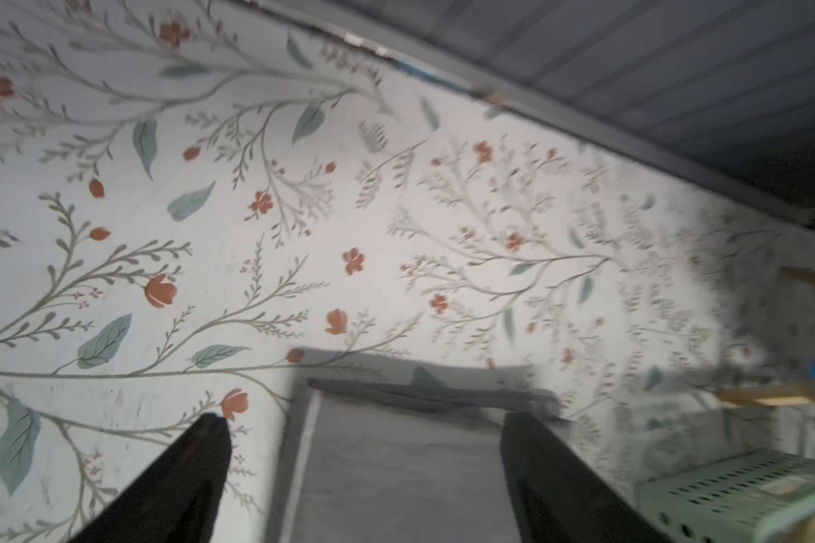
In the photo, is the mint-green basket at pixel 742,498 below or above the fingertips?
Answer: Below.
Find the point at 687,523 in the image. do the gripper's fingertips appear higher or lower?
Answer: Higher.
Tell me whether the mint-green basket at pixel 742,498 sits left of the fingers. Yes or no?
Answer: No.
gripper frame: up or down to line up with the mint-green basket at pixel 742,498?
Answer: Down.
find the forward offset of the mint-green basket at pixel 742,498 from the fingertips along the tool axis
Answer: Roughly 3.8 in.
